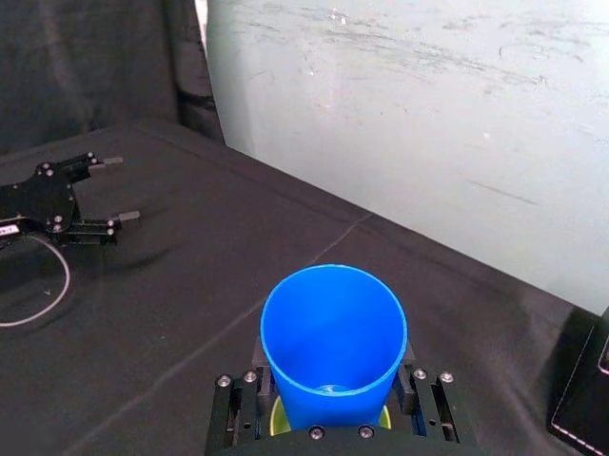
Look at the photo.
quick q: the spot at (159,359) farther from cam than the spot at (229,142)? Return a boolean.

False

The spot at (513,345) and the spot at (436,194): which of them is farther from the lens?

The spot at (436,194)

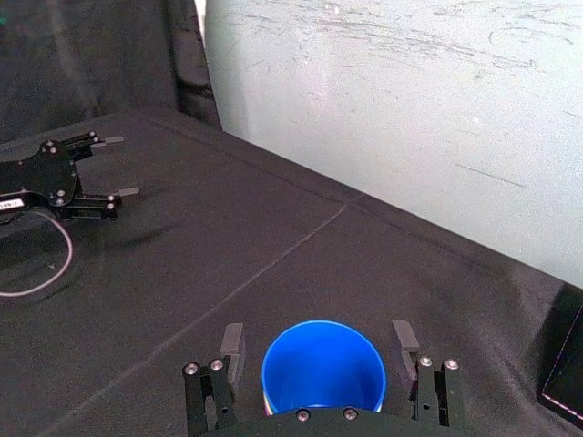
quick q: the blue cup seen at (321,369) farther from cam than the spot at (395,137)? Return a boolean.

False

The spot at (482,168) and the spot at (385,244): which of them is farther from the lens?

The spot at (482,168)

